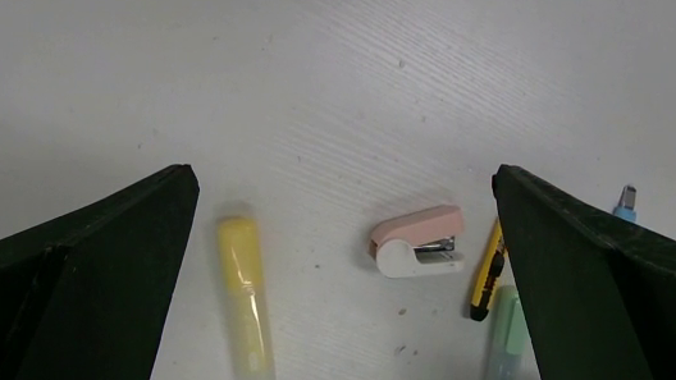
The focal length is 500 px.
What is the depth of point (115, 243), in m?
0.103
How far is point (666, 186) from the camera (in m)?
0.398
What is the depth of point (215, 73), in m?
0.312
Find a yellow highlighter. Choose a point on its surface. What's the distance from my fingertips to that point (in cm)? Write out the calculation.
Where the fingertips would meet: at (345, 175), depth ≈ 14.9 cm
Yellow highlighter: at (240, 251), depth ≈ 30.7 cm
Forward = object depth − fingertip depth = 30.7 − 14.9 = 15.8 cm
Right of the fingertips ≈ -7.1 cm
Down from the fingertips ≈ 6.4 cm
Total distance = √(forward² + right² + down²) = √(15.8² + (-7.1)² + 6.4²) = 18.5 cm
